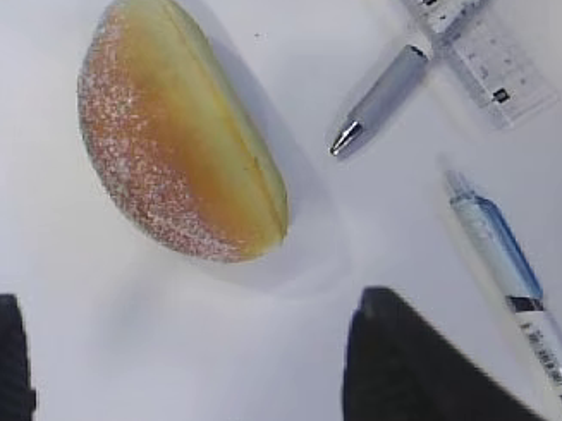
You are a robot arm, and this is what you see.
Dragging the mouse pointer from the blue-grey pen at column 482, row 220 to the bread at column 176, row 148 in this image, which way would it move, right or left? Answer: Left
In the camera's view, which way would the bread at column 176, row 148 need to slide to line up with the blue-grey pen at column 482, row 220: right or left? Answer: Right
